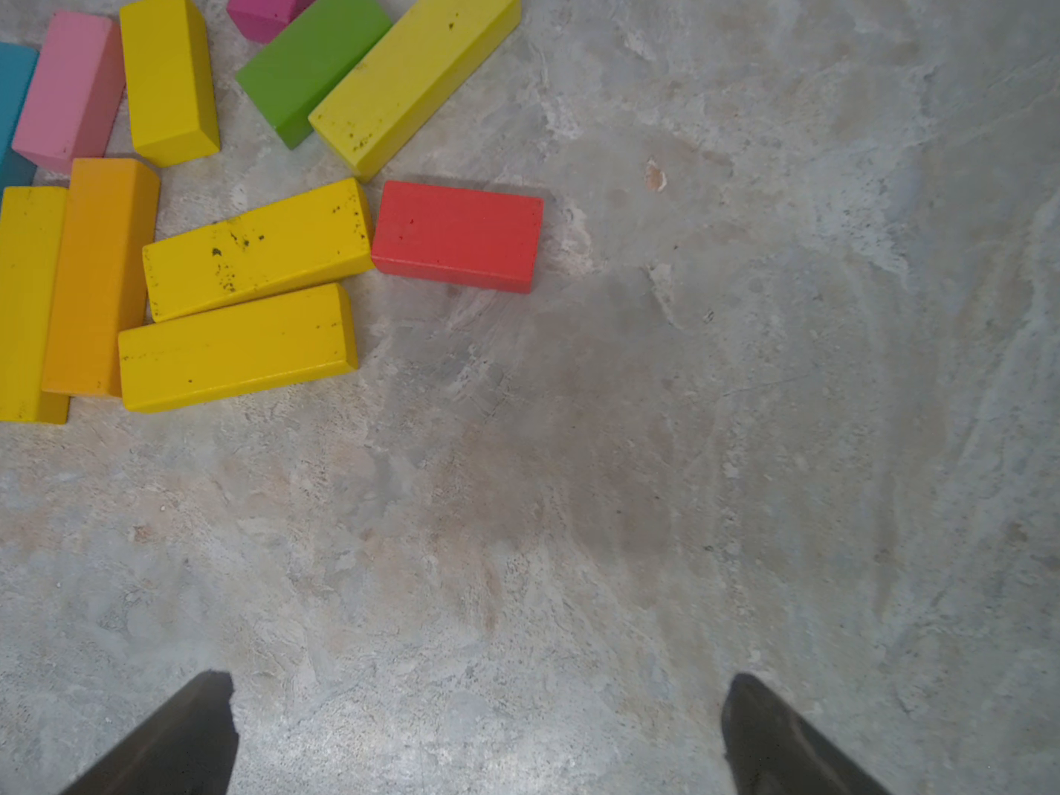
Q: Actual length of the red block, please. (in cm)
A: approx. 6.1 cm
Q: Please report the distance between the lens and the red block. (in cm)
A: approx. 18.5 cm
